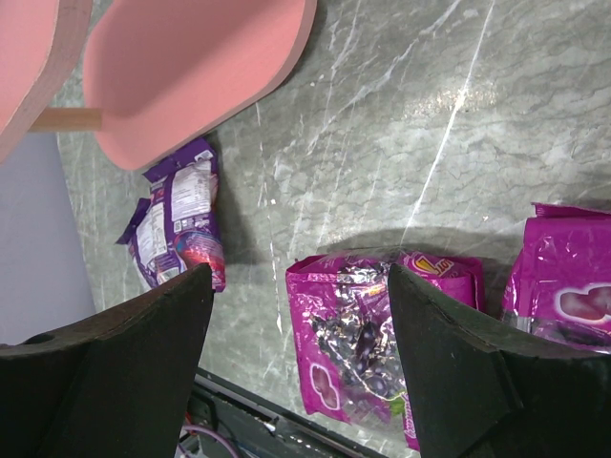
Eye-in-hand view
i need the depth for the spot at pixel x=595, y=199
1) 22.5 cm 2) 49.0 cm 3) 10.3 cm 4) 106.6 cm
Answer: 1
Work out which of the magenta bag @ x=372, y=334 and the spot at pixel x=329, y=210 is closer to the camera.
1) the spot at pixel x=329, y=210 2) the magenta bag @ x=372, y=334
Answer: 2
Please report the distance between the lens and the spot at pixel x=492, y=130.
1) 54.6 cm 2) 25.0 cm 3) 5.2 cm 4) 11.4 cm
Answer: 2
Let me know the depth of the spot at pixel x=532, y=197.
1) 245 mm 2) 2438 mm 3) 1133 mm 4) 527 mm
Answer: 1
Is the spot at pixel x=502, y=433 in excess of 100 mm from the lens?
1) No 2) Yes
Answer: 1
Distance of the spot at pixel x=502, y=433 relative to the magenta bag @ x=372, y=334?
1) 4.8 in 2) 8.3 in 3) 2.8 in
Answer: 2
